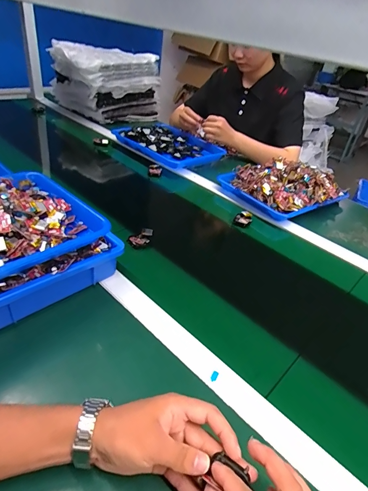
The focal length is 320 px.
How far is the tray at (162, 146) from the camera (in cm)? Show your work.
Edge pixels: (112, 131), (225, 154)
Real size ≈ 38.6 cm
Size in pixels = √((225 − 112)² + (154 − 131)²) = 115 px
Distance = focal length × real size / size in pixels = 320 × 38.6 / 115 = 107.4 cm
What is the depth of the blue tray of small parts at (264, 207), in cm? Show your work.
Edge pixels: (216, 178), (338, 202)
Real size ≈ 34.3 cm
Size in pixels = √((338 − 216)² + (202 − 178)²) = 124 px
Distance = focal length × real size / size in pixels = 320 × 34.3 / 124 = 88.5 cm
